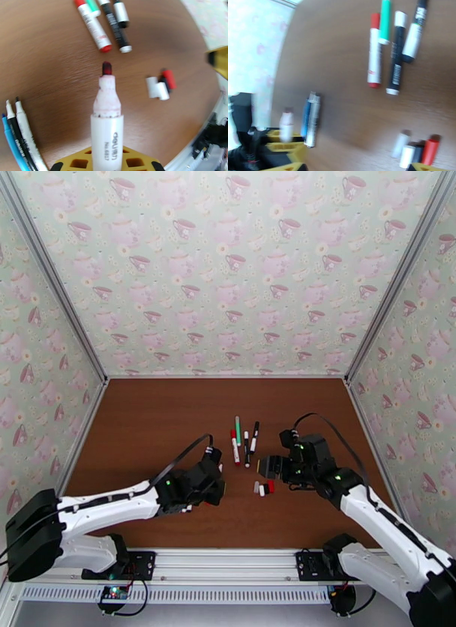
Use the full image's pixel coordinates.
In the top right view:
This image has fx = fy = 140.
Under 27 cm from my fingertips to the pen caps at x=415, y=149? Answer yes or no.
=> Yes
